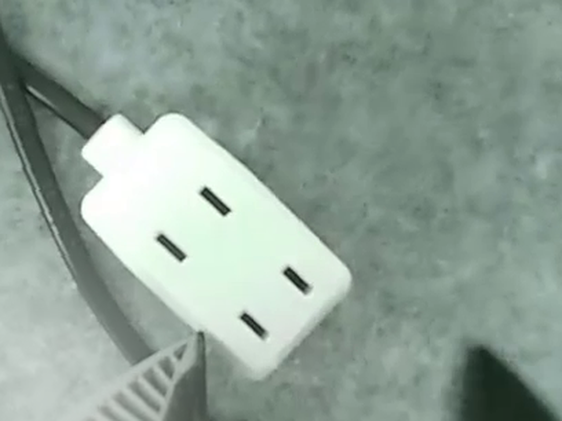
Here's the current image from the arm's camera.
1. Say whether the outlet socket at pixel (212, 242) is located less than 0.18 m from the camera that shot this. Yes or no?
yes
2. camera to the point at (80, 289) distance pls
approximately 0.116 m
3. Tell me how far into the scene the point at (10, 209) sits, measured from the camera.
approximately 0.111 m
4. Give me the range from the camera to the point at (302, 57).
approximately 0.114 m
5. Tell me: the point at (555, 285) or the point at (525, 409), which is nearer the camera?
the point at (525, 409)
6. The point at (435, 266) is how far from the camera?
approximately 0.131 m
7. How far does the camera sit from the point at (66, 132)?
approximately 0.112 m
